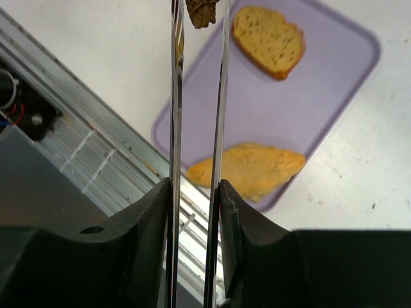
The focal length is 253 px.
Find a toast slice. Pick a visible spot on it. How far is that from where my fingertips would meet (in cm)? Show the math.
Where the fingertips would meet: at (194, 185), depth ≈ 14.9 cm
Toast slice: at (268, 40), depth ≈ 35.1 cm
Forward = object depth - fingertip depth = 35.1 - 14.9 = 20.2 cm
Right of the fingertips ≈ 9.5 cm
Down from the fingertips ≈ -18.1 cm
Total distance = √(forward² + right² + down²) = √(20.2² + 9.5² + (-18.1)²) = 28.7 cm
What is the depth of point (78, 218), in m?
0.42
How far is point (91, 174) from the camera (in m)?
0.42
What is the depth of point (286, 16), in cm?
36.6
